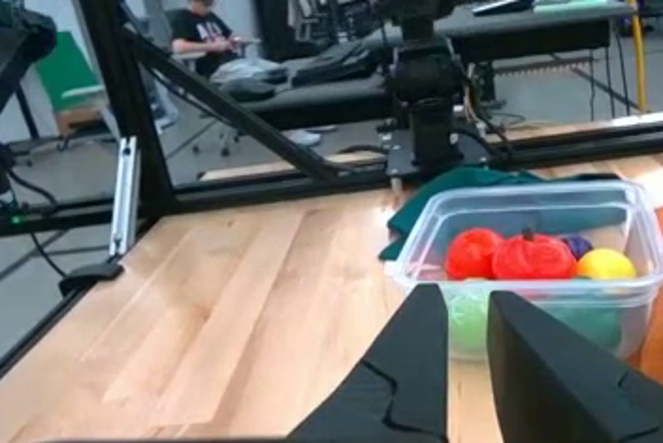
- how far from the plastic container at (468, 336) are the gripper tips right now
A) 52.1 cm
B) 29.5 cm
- B
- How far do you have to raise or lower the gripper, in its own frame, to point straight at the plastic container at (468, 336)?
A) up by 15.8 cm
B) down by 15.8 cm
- B
